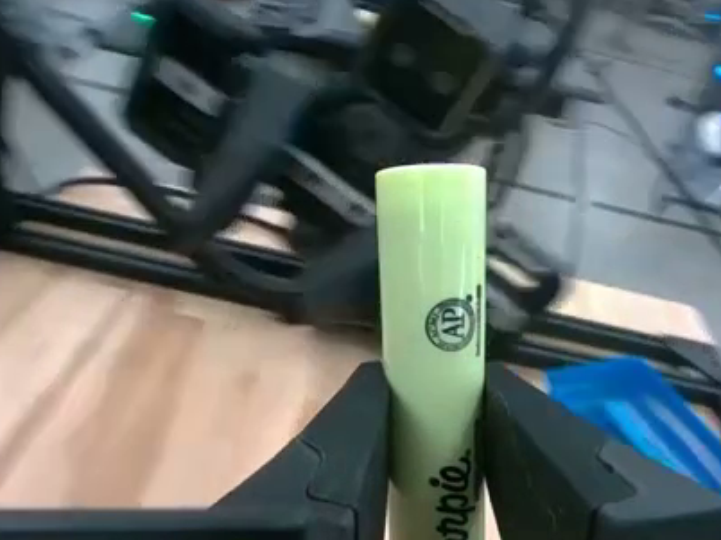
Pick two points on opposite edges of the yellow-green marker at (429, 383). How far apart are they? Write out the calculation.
Real span ≈ 1.5 cm
Endpoints: (390, 383), (481, 383)
Span in the image = 481 - 390 = 91 px
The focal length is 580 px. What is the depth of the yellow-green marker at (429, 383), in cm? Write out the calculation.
Depth = focal length · real span / span in the image = 580 · 1.5 / 91 = 9.6 cm
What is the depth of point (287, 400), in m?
0.48
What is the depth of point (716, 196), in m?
3.17
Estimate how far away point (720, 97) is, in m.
3.81
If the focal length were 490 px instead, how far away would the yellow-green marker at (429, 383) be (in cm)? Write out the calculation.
Depth = focal length · real span / span in the image = 490 · 1.5 / 91 = 8.1 cm
